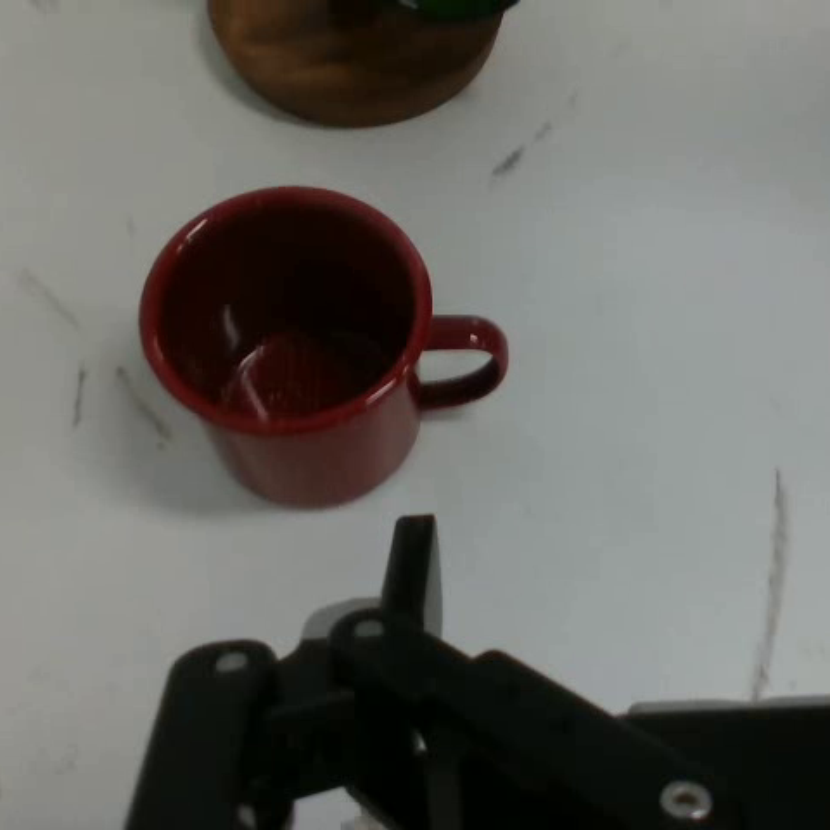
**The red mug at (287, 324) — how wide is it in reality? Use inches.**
Best guess: 3.8in.

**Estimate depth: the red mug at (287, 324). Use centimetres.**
45.5cm, roughly.

